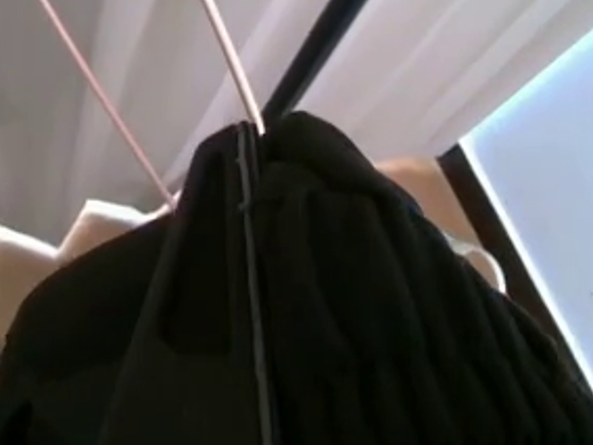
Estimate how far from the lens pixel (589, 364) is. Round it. roughly 1.60 m
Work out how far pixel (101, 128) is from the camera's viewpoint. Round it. roughly 1.04 m
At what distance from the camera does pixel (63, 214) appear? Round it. roughly 1.19 m
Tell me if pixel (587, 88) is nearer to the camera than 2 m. yes
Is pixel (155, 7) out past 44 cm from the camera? yes
